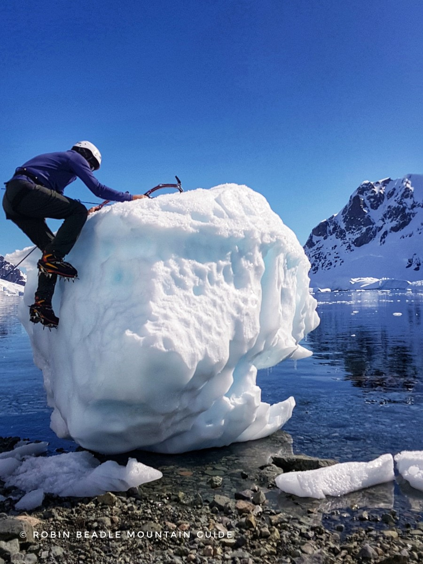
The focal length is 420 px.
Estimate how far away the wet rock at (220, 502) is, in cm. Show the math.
Endpoints: (212, 499), (229, 505)
Real span ≈ 18.6 cm
Span in pixels = √((229 − 212)² + (505 − 499)²) = 18 px
Distance from the camera = focal length × real span ÷ span in pixels = 420 × 18.6 ÷ 18 = 434.0 cm
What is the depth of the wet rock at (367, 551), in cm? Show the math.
Endpoints: (358, 554), (377, 554)
Real span ≈ 15.7 cm
Span in pixels = 377 − 358 = 19 px
Distance from the camera = focal length × real span ÷ span in pixels = 420 × 15.7 ÷ 19 = 347.1 cm
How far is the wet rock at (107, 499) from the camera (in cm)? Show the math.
Endpoints: (96, 499), (116, 499)
Real span ≈ 20.7 cm
Span in pixels = 116 − 96 = 20 px
Distance from the camera = focal length × real span ÷ span in pixels = 420 × 20.7 ÷ 20 = 434.7 cm
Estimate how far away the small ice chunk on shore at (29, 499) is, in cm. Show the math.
Endpoints: (14, 507), (44, 495)
Real span ≈ 34.0 cm
Span in pixels = √((44 − 14)² + (507 − 495)²) = 32 px
Distance from the camera = focal length × real span ÷ span in pixels = 420 × 34.0 ÷ 32 = 446.2 cm
